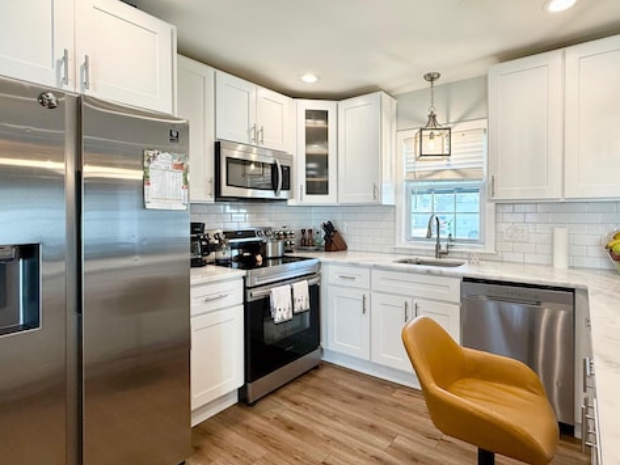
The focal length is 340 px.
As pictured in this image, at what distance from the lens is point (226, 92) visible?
2657 mm

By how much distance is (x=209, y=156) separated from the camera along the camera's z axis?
8.44 feet

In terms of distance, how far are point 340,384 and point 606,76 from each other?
9.31 feet

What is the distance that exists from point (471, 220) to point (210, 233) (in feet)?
7.40

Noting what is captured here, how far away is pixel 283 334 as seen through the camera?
272 cm

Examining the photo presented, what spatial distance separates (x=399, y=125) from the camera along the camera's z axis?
3.27 m

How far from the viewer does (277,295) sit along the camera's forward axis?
259cm

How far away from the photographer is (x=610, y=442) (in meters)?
0.56

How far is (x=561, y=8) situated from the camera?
181 cm

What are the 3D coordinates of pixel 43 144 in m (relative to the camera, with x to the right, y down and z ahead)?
(-1.00, -0.34, 1.35)

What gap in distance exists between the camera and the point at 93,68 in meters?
1.64

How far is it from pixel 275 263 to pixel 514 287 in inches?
66.8

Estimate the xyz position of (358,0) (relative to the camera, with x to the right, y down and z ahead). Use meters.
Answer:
(0.27, -1.30, 1.82)

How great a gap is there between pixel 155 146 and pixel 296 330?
1790mm

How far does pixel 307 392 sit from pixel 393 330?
80 centimetres

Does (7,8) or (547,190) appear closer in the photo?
(7,8)

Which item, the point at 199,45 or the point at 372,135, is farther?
the point at 372,135

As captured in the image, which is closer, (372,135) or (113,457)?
(113,457)

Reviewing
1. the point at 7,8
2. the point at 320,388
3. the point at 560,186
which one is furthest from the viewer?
the point at 320,388

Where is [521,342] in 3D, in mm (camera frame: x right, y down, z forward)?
(1327, 686, 2086)

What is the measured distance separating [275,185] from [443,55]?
1709mm

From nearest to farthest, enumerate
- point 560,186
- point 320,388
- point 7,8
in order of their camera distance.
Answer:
point 7,8 < point 560,186 < point 320,388

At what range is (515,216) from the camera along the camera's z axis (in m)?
2.66
